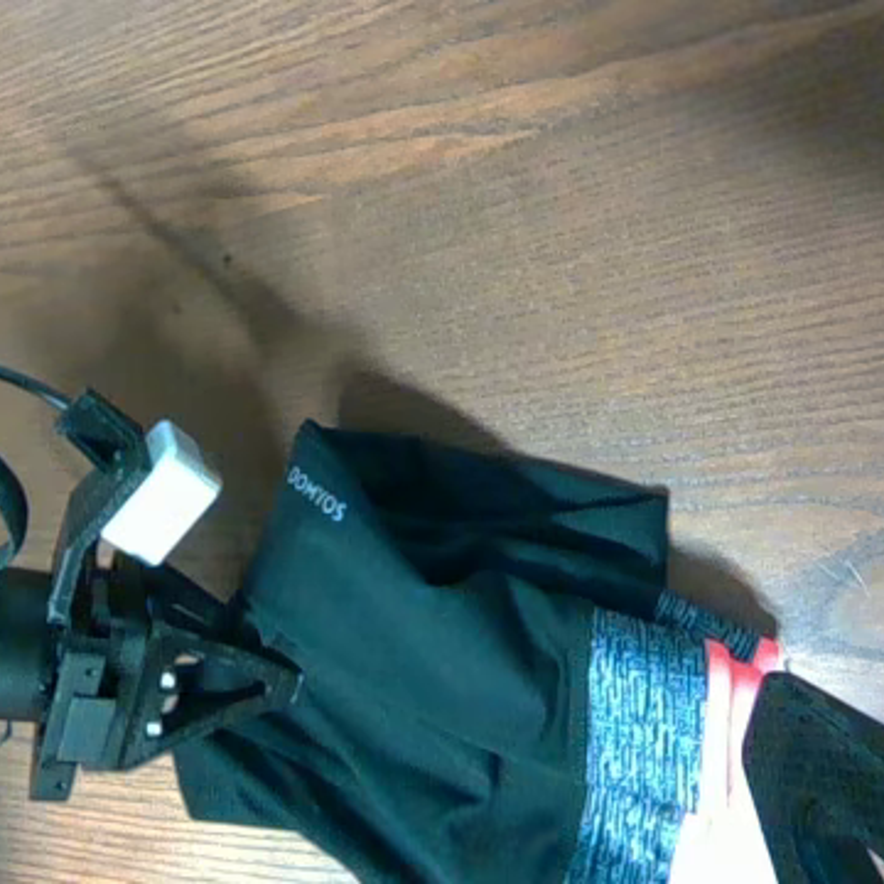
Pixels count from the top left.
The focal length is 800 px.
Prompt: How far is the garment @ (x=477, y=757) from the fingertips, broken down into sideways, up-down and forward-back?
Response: 4.7 centimetres right, 16.8 centimetres down and 15.6 centimetres forward from the fingertips.

